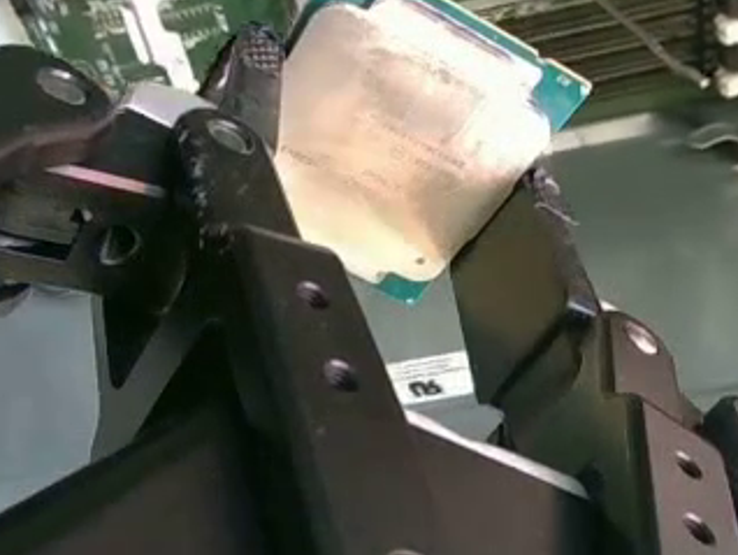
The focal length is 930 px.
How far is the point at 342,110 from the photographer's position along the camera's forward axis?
0.139 m

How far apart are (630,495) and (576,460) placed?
0.015 metres

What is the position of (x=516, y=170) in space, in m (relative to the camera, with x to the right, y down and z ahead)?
(0.023, -0.017, 0.146)

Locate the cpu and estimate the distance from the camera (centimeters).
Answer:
(411, 147), 14.3 centimeters

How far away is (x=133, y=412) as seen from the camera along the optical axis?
3.84 inches

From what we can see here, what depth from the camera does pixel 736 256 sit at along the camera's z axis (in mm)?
274

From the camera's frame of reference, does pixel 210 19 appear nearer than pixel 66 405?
No

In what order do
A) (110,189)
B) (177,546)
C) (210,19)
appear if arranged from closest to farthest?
(177,546)
(110,189)
(210,19)

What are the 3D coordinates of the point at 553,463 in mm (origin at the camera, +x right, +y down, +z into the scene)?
(21, 21, 110)

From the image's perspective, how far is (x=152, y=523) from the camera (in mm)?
66

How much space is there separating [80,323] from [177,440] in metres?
0.254

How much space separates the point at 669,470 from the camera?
9.4cm

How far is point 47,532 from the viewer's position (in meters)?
0.062

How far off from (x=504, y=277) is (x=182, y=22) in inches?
7.97

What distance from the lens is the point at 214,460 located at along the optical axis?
7.4 centimetres

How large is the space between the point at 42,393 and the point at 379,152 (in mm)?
187

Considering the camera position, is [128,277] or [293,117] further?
[293,117]

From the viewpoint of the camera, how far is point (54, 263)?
10.0 centimetres
